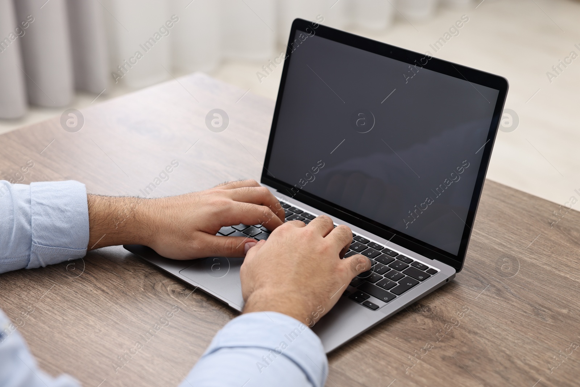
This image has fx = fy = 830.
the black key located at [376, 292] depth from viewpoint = 86 cm
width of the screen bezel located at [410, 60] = 31 cm
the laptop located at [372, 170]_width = 25 cm
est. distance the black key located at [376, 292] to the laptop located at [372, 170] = 17 cm
